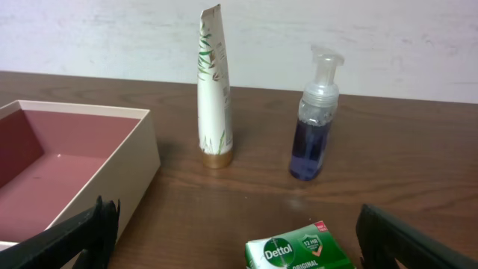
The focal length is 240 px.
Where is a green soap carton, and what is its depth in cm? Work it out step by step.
Pixel: (304, 249)
Edge pixels: (246, 245), (337, 245)
Size in the image = 337 - 246 = 91 px
Actual size ≈ 7.7 cm
Distance = focal length × actual size / size in the image = 240 × 7.7 / 91 = 20.3 cm
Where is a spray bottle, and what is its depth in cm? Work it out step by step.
Pixel: (317, 104)
Edge pixels: (298, 110), (333, 118)
Size in the image = √((333 - 298)² + (118 - 110)²) = 36 px
Actual size ≈ 4.2 cm
Distance = focal length × actual size / size in the image = 240 × 4.2 / 36 = 28.0 cm
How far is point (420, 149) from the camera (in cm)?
40.4
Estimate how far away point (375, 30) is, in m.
0.500
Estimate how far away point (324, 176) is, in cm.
34.4
